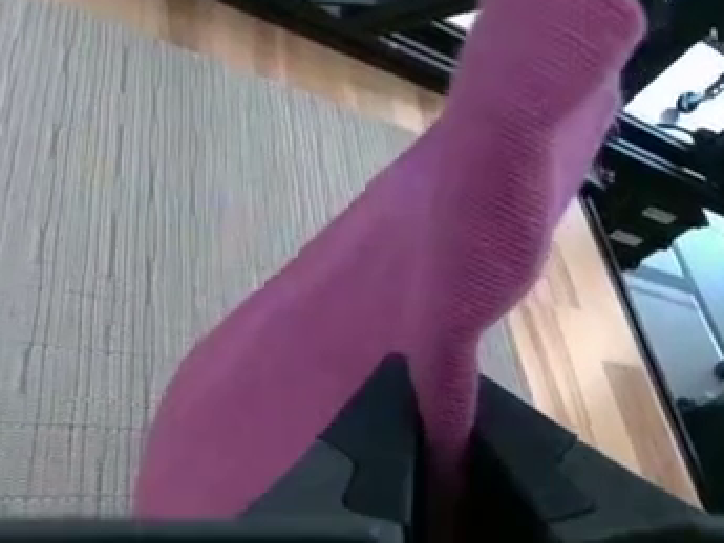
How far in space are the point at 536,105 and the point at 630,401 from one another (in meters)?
0.406

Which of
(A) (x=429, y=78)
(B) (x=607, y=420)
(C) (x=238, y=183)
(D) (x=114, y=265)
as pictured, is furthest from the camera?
(A) (x=429, y=78)

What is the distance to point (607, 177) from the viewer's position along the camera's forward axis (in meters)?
0.607

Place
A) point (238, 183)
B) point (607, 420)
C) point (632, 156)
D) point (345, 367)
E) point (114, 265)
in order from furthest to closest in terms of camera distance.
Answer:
point (632, 156)
point (607, 420)
point (238, 183)
point (114, 265)
point (345, 367)

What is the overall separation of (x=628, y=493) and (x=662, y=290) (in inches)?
85.78

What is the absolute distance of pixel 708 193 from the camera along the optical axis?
0.663 meters

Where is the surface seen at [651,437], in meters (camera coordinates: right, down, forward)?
(0.186, 0.107, 0.432)

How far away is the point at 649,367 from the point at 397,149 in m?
0.233

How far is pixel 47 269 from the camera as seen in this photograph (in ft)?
0.875

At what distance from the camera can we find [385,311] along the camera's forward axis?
4.24 inches

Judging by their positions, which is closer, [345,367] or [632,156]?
[345,367]

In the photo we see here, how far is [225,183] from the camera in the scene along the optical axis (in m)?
0.344

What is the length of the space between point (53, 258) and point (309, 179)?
15.2 centimetres

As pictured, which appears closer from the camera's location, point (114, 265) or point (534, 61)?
point (534, 61)

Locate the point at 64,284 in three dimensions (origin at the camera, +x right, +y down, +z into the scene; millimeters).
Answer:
(-117, 5, 267)

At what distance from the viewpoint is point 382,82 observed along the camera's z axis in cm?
47.7

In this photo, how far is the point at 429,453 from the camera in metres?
0.082

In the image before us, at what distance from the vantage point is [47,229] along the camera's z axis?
0.276 m

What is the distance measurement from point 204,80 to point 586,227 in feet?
1.026

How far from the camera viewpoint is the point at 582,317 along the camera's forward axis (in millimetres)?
459

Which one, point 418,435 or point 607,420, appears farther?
point 607,420

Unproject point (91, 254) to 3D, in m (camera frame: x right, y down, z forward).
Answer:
(-0.112, -0.007, 0.281)
